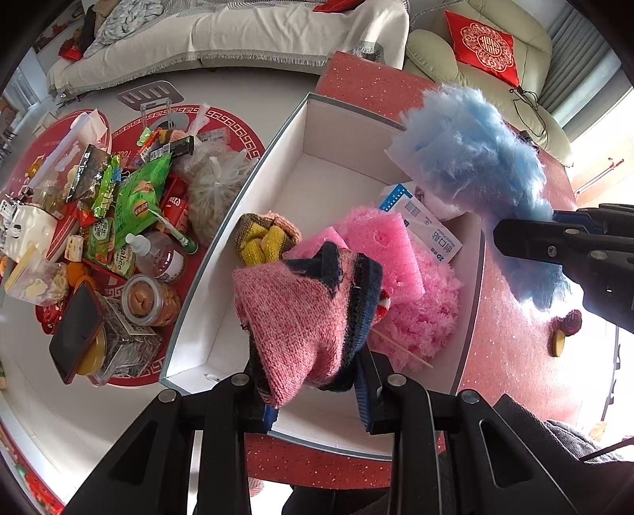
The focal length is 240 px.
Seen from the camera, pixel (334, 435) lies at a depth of 153 millimetres.
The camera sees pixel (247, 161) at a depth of 366 millimetres.
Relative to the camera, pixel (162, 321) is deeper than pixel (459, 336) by 171 millimetres.
